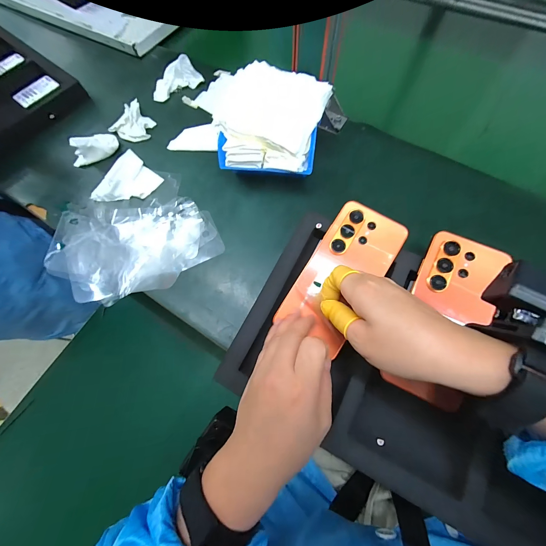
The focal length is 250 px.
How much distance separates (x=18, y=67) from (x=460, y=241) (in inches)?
31.63

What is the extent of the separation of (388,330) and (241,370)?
0.15 m

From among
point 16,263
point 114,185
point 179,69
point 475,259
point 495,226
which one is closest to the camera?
point 475,259

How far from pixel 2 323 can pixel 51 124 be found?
0.43 metres

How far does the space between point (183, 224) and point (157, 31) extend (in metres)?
0.44

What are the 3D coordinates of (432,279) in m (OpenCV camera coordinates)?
(0.168, 0.007, 0.263)

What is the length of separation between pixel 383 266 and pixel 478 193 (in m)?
0.20

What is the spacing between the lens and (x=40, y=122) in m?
0.41

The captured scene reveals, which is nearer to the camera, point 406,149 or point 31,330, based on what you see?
point 406,149

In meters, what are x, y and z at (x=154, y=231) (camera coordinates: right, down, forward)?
(-0.163, -0.057, 0.343)

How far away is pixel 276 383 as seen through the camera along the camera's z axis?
19.3 cm

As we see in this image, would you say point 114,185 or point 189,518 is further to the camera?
point 114,185

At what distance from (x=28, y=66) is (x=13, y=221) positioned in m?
0.29

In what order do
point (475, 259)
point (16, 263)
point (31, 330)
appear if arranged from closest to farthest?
point (475, 259), point (16, 263), point (31, 330)

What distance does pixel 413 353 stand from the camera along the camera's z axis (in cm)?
16.4

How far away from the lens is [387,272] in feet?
0.89

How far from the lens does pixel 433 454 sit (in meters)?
0.23

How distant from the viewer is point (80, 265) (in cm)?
29.8

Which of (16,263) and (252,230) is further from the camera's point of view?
(16,263)

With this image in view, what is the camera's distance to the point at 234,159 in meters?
0.32

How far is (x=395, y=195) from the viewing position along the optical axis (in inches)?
13.54

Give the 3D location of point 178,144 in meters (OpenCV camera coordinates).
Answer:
(-0.151, -0.205, 0.400)

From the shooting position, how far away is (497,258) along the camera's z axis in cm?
25.7
